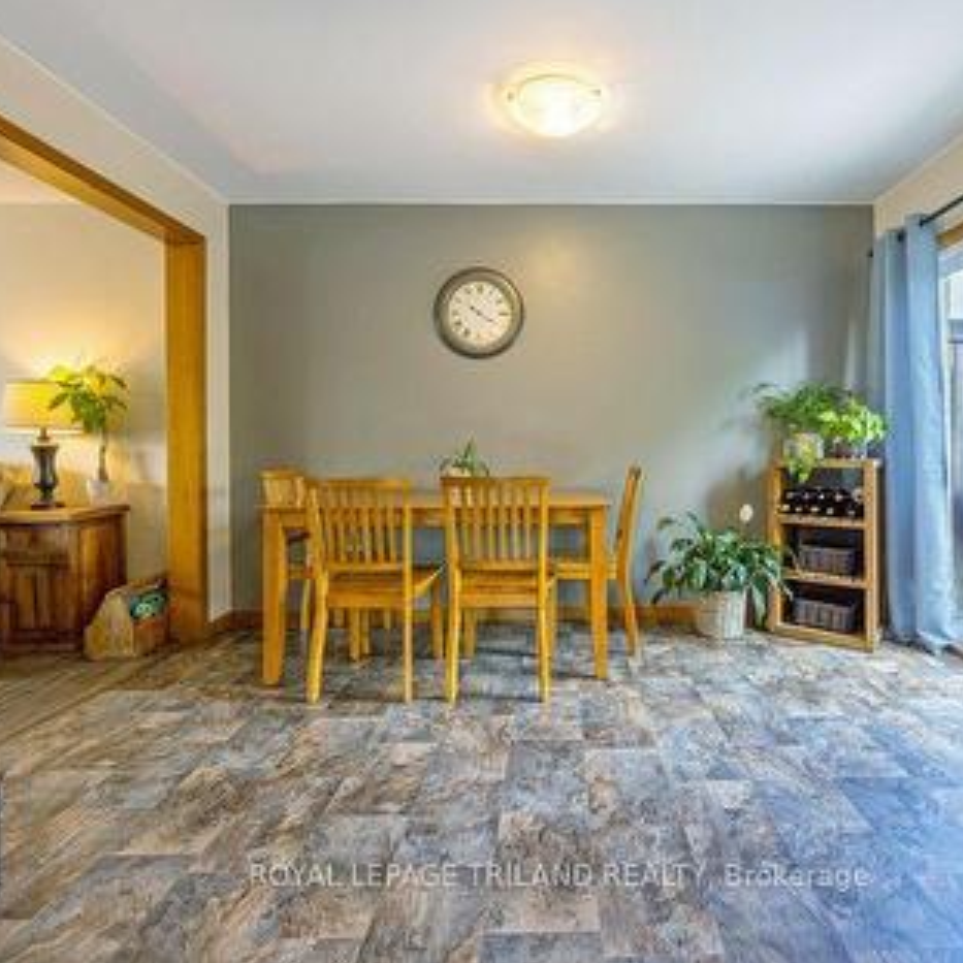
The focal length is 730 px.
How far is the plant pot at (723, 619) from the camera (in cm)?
383.2
